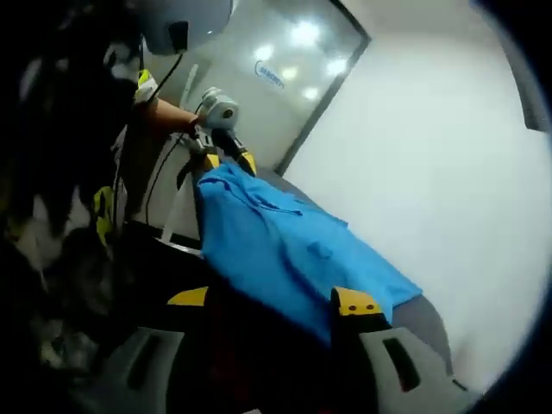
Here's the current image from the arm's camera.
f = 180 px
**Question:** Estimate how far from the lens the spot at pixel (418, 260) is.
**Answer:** The spot at pixel (418, 260) sits about 20.3 in away.

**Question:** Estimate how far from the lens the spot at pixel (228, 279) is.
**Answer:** The spot at pixel (228, 279) sits about 5.0 in away.

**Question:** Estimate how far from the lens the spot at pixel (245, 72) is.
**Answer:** The spot at pixel (245, 72) sits about 34.3 in away.

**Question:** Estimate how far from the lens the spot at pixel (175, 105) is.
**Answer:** The spot at pixel (175, 105) sits about 32.4 in away.

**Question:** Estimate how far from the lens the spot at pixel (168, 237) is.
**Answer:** The spot at pixel (168, 237) sits about 42.1 in away.

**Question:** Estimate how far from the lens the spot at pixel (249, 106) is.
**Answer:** The spot at pixel (249, 106) sits about 39.7 in away.

